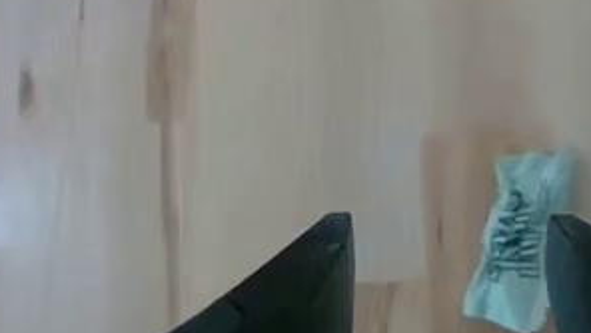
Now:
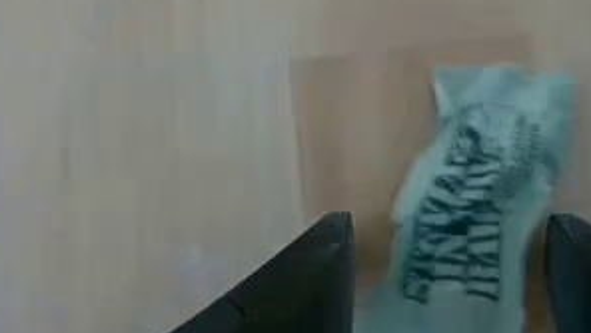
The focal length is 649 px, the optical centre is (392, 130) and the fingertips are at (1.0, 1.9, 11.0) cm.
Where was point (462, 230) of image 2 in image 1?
[515, 244]
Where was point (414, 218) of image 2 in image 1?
[490, 240]
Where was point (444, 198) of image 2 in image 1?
[503, 228]
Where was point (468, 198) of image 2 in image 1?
[516, 228]
